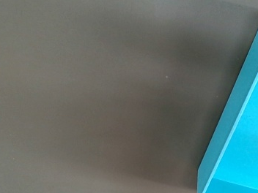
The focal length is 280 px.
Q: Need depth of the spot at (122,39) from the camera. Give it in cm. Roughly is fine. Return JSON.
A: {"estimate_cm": 45}
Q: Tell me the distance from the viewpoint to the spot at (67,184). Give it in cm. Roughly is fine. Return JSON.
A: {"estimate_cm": 56}
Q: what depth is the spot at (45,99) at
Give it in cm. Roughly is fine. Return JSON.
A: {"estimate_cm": 50}
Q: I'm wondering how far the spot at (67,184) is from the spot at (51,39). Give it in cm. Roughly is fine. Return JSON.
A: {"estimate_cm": 28}
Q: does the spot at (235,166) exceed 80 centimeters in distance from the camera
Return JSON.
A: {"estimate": false}
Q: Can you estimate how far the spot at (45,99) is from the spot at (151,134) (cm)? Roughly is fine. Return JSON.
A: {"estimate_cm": 19}
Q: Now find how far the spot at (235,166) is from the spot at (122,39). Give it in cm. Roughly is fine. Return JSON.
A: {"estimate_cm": 30}
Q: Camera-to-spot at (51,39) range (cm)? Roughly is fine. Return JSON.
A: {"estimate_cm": 46}
